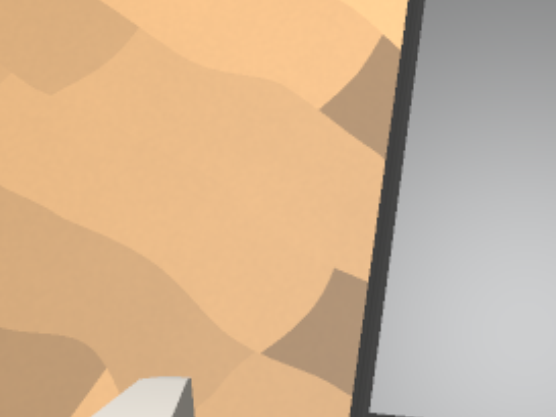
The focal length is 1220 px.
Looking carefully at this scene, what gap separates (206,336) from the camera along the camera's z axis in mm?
129

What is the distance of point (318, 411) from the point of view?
0.125 meters

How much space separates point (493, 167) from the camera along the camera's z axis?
0.089 meters

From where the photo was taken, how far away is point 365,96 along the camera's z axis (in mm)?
133
